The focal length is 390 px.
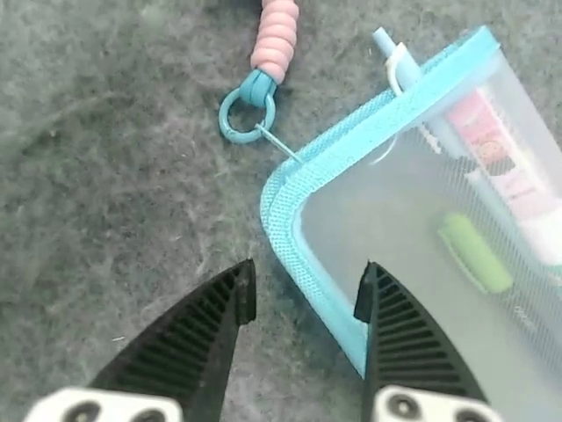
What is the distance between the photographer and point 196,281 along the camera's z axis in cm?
15.6

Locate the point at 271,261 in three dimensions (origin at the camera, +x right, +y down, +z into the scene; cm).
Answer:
(-0.8, 2.1, 16.4)

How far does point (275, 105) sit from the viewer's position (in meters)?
0.169

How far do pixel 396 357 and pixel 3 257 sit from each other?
0.446 ft

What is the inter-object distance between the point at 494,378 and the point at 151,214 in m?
0.173

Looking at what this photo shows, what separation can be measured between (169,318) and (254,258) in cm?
6.6

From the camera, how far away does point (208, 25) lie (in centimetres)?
16.4

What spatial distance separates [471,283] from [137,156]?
0.523 ft

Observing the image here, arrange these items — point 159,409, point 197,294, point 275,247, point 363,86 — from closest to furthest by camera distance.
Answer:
1. point 159,409
2. point 197,294
3. point 275,247
4. point 363,86

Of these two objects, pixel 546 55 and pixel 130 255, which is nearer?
pixel 130 255

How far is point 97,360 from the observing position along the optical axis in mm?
146

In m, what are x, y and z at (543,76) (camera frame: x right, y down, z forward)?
(0.135, -0.072, 0.211)

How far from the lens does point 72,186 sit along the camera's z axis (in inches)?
5.76

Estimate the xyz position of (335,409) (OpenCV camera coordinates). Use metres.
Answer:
(0.019, 0.083, 0.168)

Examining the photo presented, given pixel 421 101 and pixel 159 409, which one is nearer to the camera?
pixel 159 409

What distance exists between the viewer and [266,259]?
0.536 ft

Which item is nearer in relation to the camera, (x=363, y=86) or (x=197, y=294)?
(x=197, y=294)

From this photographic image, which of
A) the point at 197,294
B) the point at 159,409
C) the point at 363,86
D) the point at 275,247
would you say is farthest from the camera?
the point at 363,86

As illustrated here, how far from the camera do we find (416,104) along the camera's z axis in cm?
15.5

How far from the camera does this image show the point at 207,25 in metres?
0.164

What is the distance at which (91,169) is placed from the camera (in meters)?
0.148

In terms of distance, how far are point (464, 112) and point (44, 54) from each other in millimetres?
175

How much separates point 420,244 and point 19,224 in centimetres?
16.2
